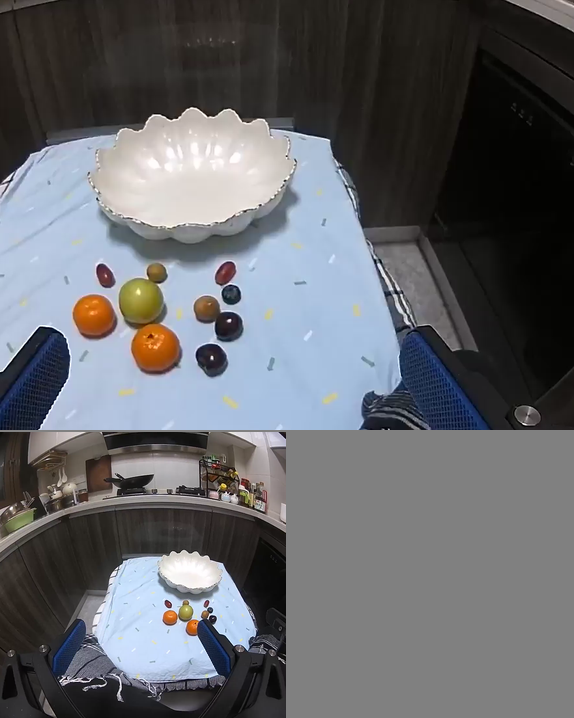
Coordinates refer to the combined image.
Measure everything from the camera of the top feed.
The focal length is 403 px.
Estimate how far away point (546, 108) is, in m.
0.523
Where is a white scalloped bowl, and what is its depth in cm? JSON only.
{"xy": [192, 182], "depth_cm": 61.6}
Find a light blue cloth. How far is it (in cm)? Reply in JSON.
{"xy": [281, 388], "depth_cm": 35.6}
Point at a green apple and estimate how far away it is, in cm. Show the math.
Pixel: (139, 300)
Edge pixels: (119, 308), (162, 293)
Size in pixels = √((162 - 119)² + (308 - 293)²) = 46 px
Actual size ≈ 4.8 cm
Distance from the camera = focal length · actual size / size in pixels = 403 · 4.8 / 46 = 42.1 cm
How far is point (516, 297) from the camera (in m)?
0.649
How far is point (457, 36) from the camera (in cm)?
74.1
